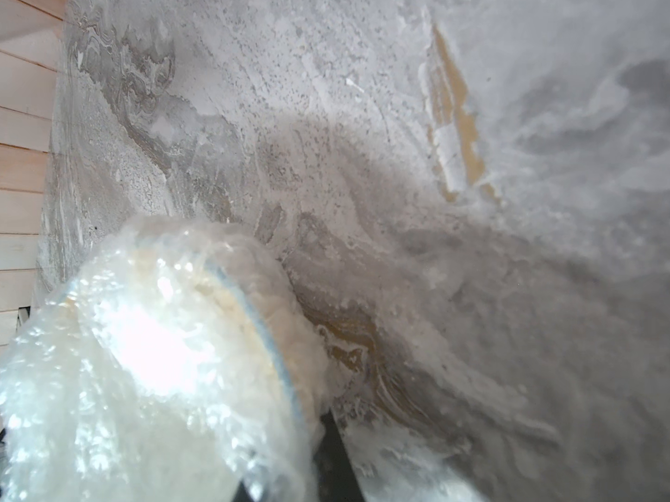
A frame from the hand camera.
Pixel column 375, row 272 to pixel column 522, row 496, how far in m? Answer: 0.067 metres
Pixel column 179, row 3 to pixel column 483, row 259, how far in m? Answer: 0.229 metres
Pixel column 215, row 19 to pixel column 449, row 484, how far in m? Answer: 0.223 metres
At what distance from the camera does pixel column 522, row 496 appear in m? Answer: 0.090 metres
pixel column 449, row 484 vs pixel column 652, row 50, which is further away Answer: Pixel column 449, row 484
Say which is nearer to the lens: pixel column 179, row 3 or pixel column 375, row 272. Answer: Pixel column 375, row 272
